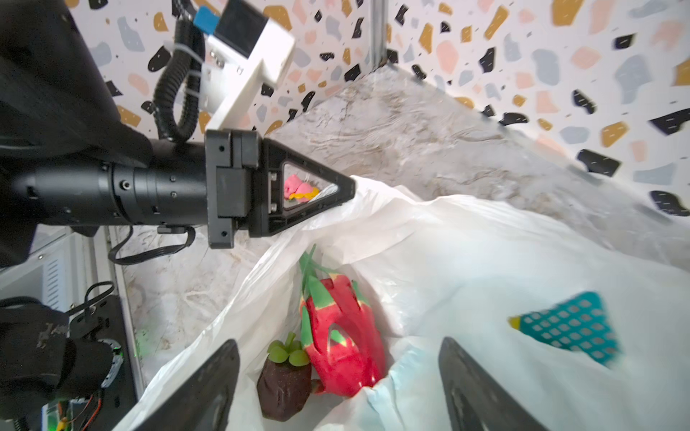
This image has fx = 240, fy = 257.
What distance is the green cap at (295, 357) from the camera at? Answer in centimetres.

That's 24.9 centimetres.

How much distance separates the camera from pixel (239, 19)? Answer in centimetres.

Depth: 14.9 centimetres.

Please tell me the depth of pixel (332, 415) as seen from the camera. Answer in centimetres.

Close to 20.4 centimetres.

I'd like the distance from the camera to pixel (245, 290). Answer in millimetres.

Somewhere near 178 millimetres.

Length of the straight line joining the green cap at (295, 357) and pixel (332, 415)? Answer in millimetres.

Around 63 millimetres.

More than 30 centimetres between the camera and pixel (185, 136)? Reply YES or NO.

NO.

